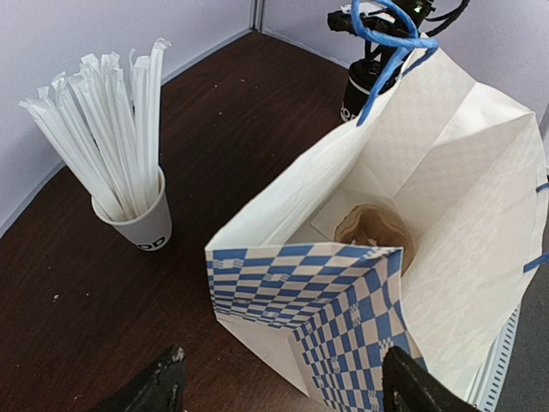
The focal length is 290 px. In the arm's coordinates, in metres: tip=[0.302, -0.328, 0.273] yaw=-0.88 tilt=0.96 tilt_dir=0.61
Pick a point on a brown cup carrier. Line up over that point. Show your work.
Brown cup carrier: at (369, 227)
Spot straight below the gripper: (260, 367)
Gap right in the picture ≈ 0.148 m
Gap up in the picture ≈ 0.187 m
Picture right, in the arm's axes = (cos(yaw), sin(yaw)) = (cos(-0.88), sin(-0.88)) = (0.637, -0.771)
Picture up, in the arm's axes = (-sin(yaw), cos(yaw)) = (0.771, 0.637)
Move = gap right · picture right + gap up · picture up = 0.148 · (0.637, -0.771) + 0.187 · (0.771, 0.637) = (0.238, 0.005) m
New position = tip + move = (0.302, -0.328) + (0.238, 0.005) = (0.540, -0.323) m
Length of the move = √(0.238² + 0.005²) = 0.238 m
Already lined up (within 0.02 m)? 0.238 ≥ 0.02, so no
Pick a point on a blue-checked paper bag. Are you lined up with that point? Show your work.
Blue-checked paper bag: at (444, 154)
Spot straight below the gripper: (260, 367)
Gap right in the picture ≈ 0.180 m
Gap up in the picture ≈ 0.193 m
Picture right, in the arm's axes = (cos(yaw), sin(yaw)) = (cos(-0.88), sin(-0.88)) = (0.637, -0.771)
Picture up, in the arm's axes = (-sin(yaw), cos(yaw)) = (0.771, 0.637)
Move = gap right · picture right + gap up · picture up = 0.180 · (0.637, -0.771) + 0.193 · (0.771, 0.637) = (0.263, -0.016) m
New position = tip + move = (0.302, -0.328) + (0.263, -0.016) = (0.565, -0.344) m
Length of the move = √(0.263² + (-0.016)²) = 0.263 m
Lined up (within 0.02 m)? 0.263 ≥ 0.02, so no
